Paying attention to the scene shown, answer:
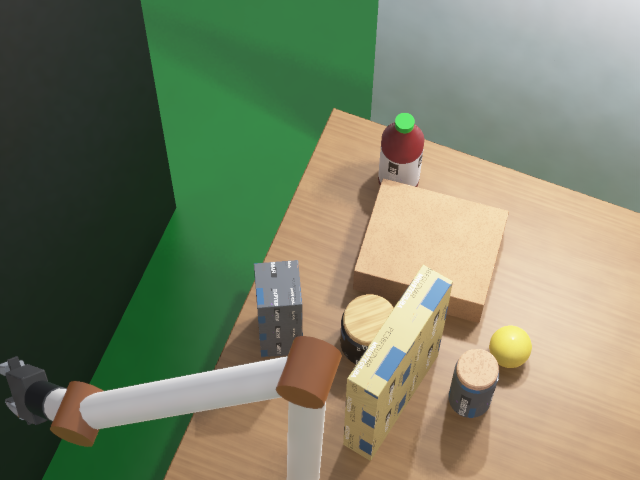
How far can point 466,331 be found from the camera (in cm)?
244.8

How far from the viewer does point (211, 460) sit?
92.57 inches

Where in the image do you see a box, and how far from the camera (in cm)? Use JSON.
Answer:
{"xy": [278, 306], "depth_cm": 225.1}

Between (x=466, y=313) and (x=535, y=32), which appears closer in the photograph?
(x=466, y=313)

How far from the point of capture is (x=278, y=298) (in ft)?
7.402

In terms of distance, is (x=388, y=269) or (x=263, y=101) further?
(x=263, y=101)

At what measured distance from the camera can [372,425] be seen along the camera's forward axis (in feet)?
7.243

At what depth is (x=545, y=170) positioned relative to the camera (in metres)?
3.041

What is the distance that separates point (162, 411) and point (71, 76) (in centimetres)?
81.9

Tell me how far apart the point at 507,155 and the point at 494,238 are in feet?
2.086

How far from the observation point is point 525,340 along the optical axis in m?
2.378

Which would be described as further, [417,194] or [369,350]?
[417,194]

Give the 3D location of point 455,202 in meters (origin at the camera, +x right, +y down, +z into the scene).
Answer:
(0.220, -0.061, 2.469)

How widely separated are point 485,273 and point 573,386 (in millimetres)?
226

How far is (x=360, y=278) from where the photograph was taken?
2.434 meters

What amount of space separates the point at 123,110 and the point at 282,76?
78.0 cm

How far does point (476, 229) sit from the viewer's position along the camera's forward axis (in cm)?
244.7

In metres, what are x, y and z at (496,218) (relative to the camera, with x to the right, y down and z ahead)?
(0.285, -0.035, 2.456)
